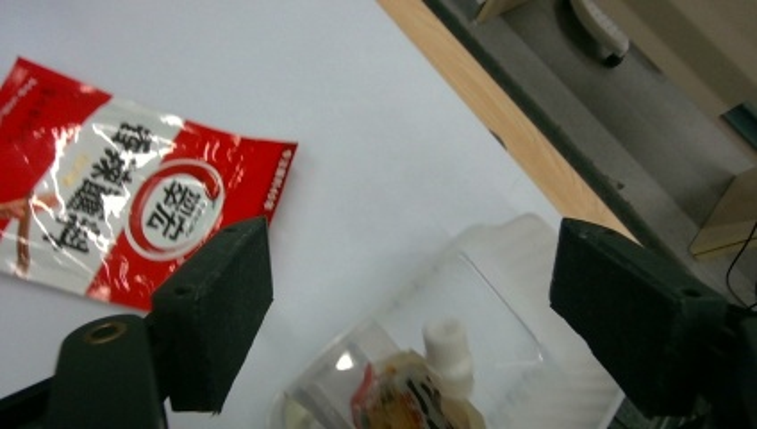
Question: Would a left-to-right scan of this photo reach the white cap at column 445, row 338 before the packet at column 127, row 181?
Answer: no

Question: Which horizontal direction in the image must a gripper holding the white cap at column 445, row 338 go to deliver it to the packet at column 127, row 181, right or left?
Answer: left

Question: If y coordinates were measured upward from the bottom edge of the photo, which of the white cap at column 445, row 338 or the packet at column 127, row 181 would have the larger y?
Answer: the packet

